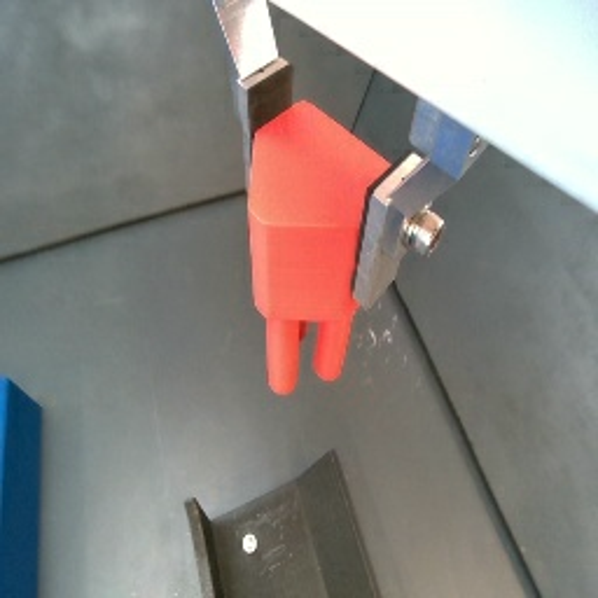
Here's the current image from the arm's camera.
which is deeper the point at column 258, row 108 or the point at column 38, row 330
Reply in plain English. The point at column 38, row 330 is the farther one.
What's the camera depth reading for the point at column 204, row 316? Reply in plain English. Maybe 35.9 cm.
Which lies at a shorter distance from the camera: the point at column 209, row 223 or the point at column 449, row 269? Reply in plain English. The point at column 449, row 269, by the look of it.
Between the point at column 258, row 108 and the point at column 449, row 269, how far is it? Reply in plain English. About 25.8 cm, straight-line.
